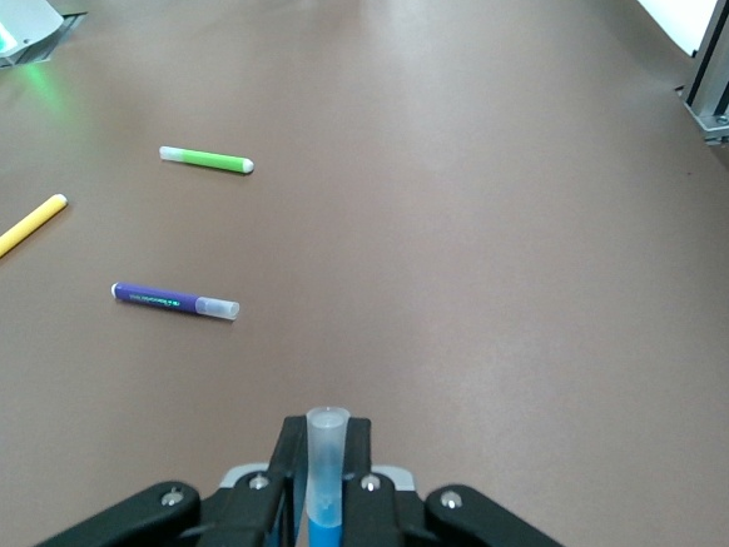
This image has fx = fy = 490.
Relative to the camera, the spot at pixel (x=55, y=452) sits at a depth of 36.3 centimeters.
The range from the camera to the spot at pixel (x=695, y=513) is 27.3 centimeters.
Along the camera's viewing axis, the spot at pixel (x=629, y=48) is 57.0 centimeters out.
